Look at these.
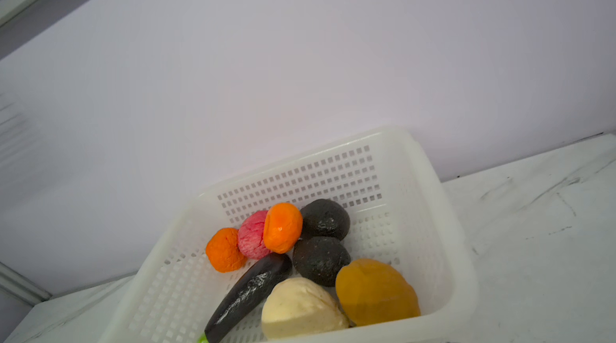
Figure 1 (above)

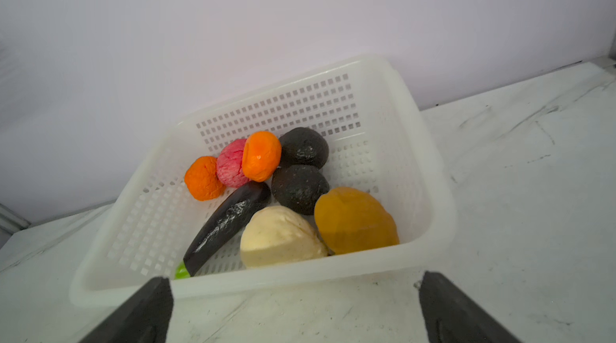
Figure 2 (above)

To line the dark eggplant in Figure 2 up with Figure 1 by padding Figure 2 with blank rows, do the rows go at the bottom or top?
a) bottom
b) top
b) top

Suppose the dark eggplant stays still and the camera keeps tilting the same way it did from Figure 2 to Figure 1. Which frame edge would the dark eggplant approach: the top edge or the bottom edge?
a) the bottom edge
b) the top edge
a) the bottom edge

